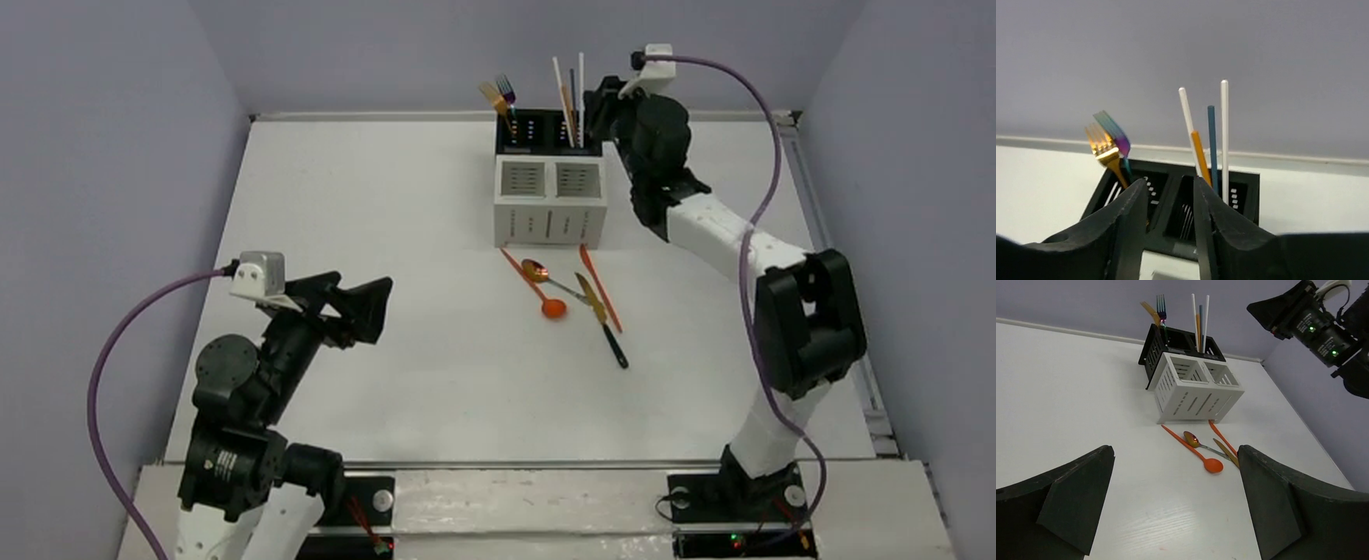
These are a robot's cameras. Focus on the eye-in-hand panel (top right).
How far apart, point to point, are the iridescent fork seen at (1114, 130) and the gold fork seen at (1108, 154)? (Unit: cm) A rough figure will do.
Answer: 3 cm
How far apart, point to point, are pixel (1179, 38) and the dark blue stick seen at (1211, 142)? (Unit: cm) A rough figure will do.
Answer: 15 cm
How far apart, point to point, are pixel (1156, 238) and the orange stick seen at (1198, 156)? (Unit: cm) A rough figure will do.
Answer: 9 cm
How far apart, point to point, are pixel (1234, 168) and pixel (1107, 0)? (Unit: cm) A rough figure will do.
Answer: 31 cm
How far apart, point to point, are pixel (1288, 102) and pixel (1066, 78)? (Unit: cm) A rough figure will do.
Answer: 36 cm
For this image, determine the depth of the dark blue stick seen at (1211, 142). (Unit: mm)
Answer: 308 mm
